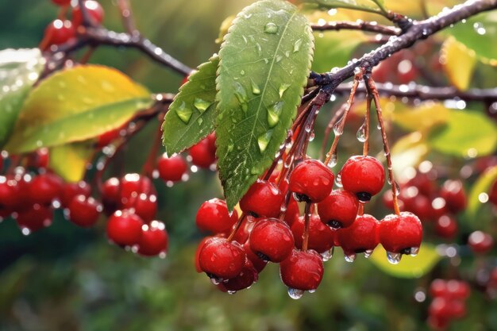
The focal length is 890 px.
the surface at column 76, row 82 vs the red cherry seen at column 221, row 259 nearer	the red cherry seen at column 221, row 259
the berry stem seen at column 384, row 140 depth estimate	19 cm
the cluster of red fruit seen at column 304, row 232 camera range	19 cm
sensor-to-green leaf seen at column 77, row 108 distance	26 cm
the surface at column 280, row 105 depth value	18 cm
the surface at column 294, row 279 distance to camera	19 cm
